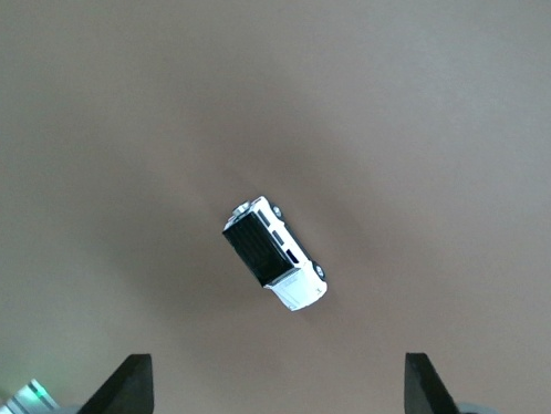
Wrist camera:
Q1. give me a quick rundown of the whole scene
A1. A small white toy vehicle with a black roof sits alone on a plain brownish-grey surface, tilted at an angle. Two dark gripper fingers poke in at the bottom edge, and there's a bit of something with a greenish glow in the bottom left corner.

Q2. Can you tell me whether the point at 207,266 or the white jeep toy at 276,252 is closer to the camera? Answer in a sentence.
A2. The white jeep toy at 276,252 is nearer.

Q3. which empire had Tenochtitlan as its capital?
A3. Tenochtitlan was the capital of the Aztec Empire.

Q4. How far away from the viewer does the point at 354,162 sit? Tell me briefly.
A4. 44.2 centimetres from the camera.

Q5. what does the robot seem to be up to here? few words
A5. Approaching a toy to grasp it

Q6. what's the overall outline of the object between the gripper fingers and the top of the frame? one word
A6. Rectangular

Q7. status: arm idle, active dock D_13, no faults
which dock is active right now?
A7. The active dock is D_13.

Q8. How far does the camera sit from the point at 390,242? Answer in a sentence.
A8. The point at 390,242 sits about 45.3 centimetres away.

